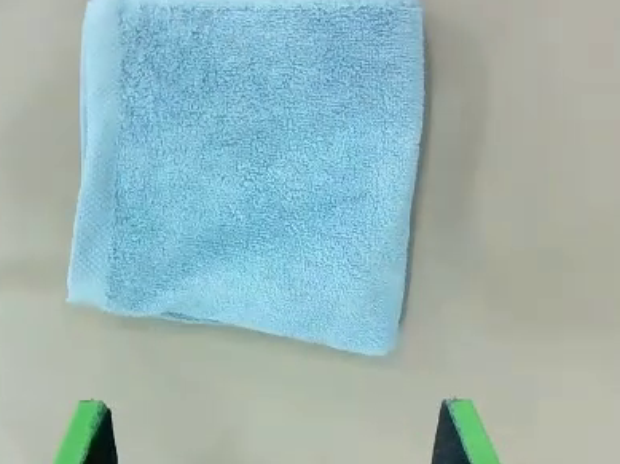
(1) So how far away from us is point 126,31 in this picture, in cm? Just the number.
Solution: 28.6
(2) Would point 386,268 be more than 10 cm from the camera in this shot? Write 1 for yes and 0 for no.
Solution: 1
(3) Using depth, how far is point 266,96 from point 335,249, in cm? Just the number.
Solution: 8.4
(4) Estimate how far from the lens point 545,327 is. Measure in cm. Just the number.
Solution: 27.9
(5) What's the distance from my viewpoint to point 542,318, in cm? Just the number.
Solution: 27.9
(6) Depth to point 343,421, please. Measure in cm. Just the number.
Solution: 31.9
